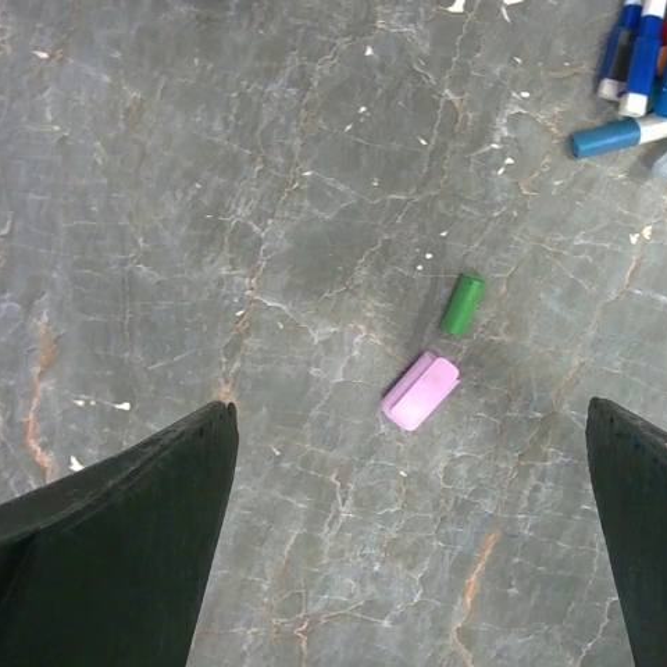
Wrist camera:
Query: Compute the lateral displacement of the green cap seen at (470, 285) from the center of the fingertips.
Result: Seen from the wrist camera, the green cap seen at (470, 285) is offset from the fingertips by 3.0 centimeters to the right.
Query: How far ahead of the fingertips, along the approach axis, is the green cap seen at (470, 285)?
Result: Counting only the direction the gripper points, the green cap seen at (470, 285) is ahead of the jaw tips by 12.8 centimeters.
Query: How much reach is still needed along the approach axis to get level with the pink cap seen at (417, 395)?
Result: Looking down the gripper's axis, the fingertips are behind the pink cap seen at (417, 395) by 9.0 centimeters.
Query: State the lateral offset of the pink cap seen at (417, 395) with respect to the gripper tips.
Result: The lateral offset of the pink cap seen at (417, 395) from the gripper fingertips is 0.3 centimeters to the right.
